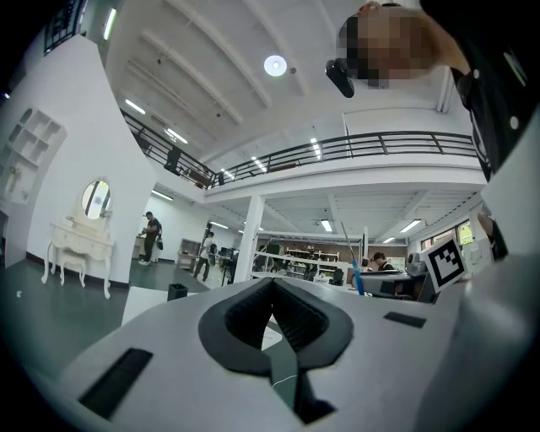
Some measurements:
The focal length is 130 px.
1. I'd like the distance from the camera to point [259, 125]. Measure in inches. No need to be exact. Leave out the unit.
166
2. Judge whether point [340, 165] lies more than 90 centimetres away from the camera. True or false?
true
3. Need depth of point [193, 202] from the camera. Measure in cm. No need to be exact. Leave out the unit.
471
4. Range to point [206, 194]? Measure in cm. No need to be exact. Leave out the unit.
395
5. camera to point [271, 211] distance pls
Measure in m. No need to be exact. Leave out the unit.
4.05
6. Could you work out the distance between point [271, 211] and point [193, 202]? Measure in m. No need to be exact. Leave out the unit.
3.23
